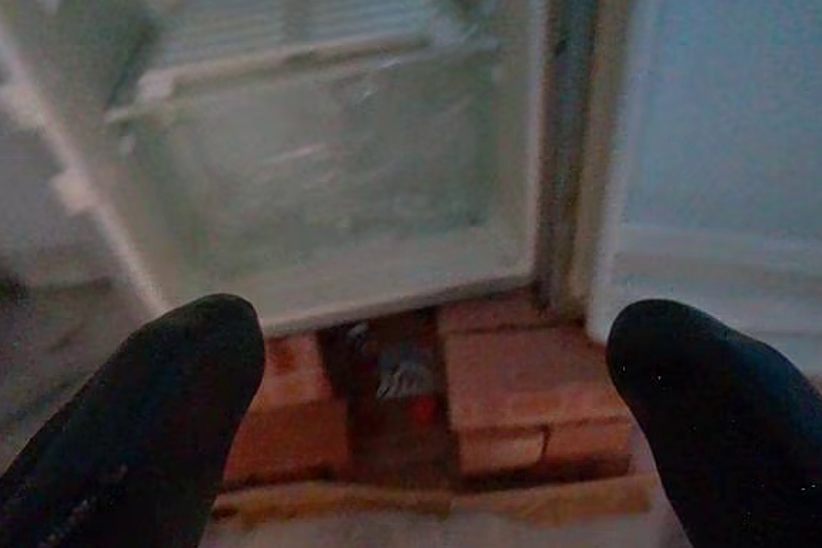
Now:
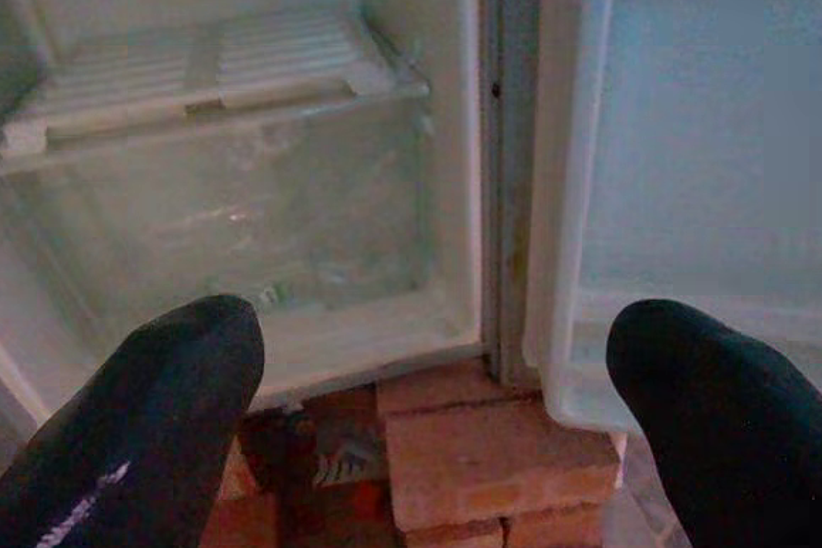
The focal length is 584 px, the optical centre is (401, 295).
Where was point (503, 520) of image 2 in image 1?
[544, 427]
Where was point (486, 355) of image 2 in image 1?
[537, 283]
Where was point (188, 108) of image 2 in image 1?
[286, 59]
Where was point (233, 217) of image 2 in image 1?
[320, 156]
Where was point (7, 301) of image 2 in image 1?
[139, 222]
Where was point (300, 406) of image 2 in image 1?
[367, 326]
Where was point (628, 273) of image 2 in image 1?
[667, 213]
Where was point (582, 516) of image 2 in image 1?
[614, 427]
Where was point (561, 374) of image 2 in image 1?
[602, 298]
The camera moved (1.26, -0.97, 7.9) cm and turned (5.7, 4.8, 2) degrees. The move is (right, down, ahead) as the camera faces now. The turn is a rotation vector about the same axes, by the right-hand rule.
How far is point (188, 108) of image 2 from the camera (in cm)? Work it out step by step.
Match in image 1: (286, 59)
Lens distortion: small
With the camera's turn undone = (286, 59) rotated by (-5.7, -4.8, -2) degrees = (232, 125)
Parallax in x = 232 - 188 = 44 px
Pixels from centre = 232 - 401 = -169 px
Depth = (focal length × move right - pixels from centre × move ahead) / parallax = (584 × 1.26 - (-169) × 7.9) / 44 = (735.84 - (-1335.1)) / 44 = 2070.94 / 44 = 47.1 cm
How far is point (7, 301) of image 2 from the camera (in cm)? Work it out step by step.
Match in image 1: (139, 222)
Lens distortion: small
With the camera's turn undone = (139, 222) rotated by (-5.7, -4.8, -2) degrees = (78, 289)
Parallax in x = 78 - 7 = 71 px
Pixels from centre = 78 - 401 = -323 px
Depth = (focal length × move right - pixels from centre × move ahead) / parallax = (584 × 1.26 - (-323) × 7.9) / 71 = (735.84 - (-2551.7)) / 71 = 3287.54 / 71 = 46.3 cm
